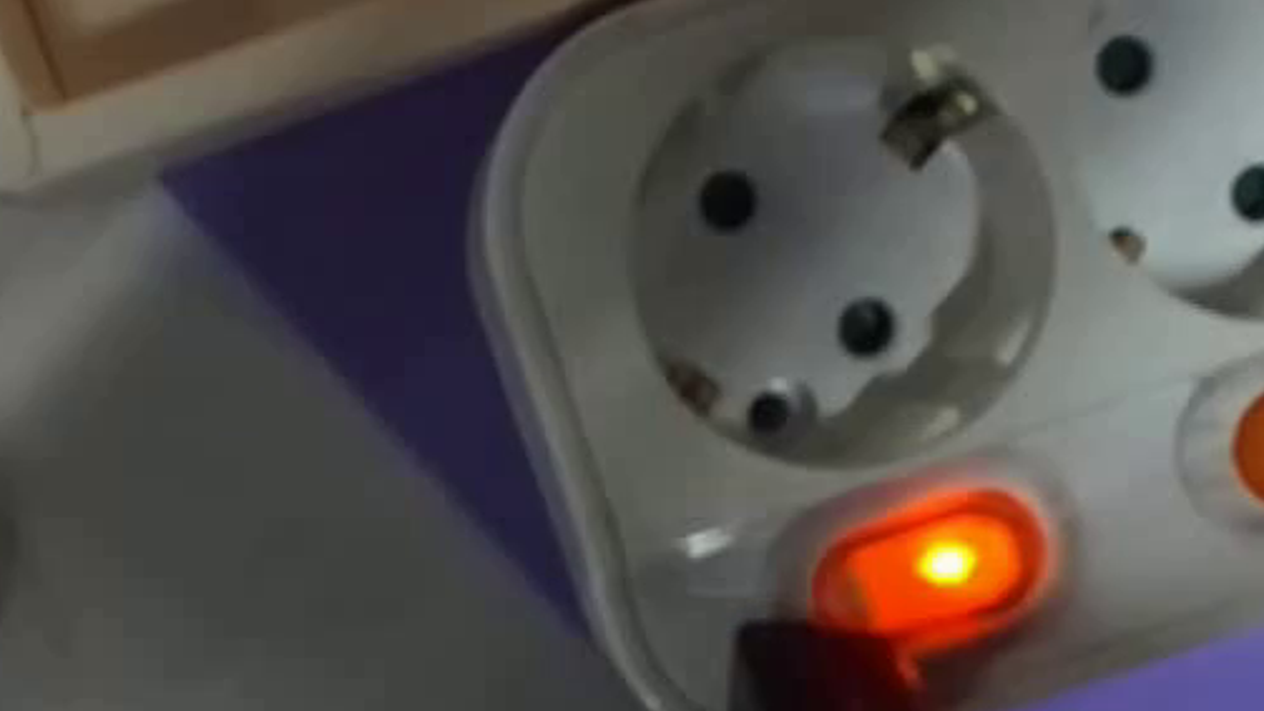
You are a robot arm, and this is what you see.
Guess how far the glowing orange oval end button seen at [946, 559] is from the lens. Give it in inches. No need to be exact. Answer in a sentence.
From where the picture was taken, the glowing orange oval end button seen at [946, 559] is about 7 inches away.
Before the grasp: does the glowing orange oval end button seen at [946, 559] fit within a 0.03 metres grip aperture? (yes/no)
yes
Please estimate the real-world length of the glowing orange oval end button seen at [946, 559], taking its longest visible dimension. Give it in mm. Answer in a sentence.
In real life, the glowing orange oval end button seen at [946, 559] is about 23 millimetres long.
